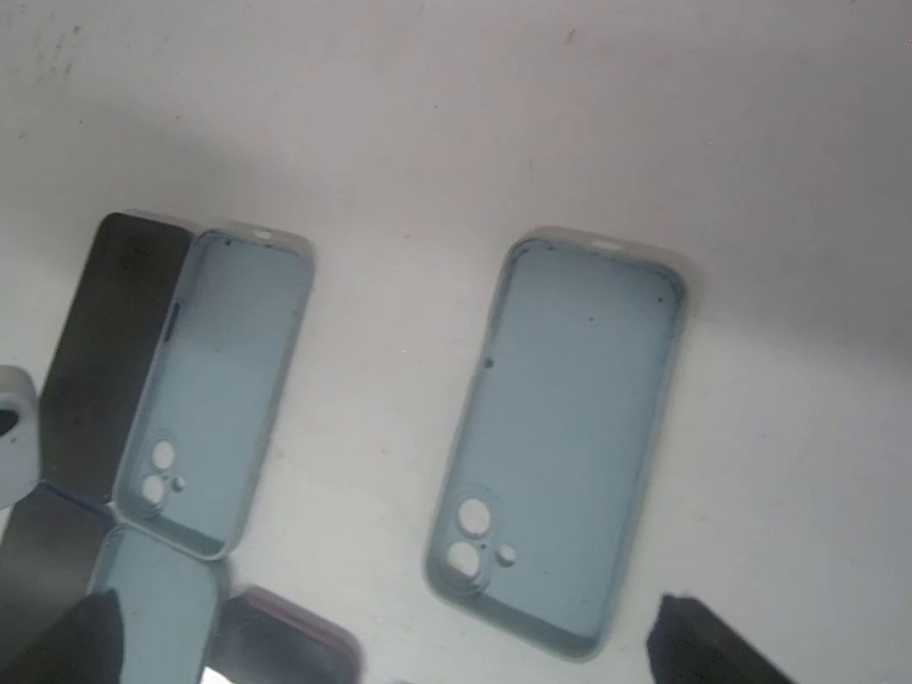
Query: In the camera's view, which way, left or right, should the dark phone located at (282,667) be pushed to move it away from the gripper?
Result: left
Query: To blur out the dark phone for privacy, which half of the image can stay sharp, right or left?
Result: right
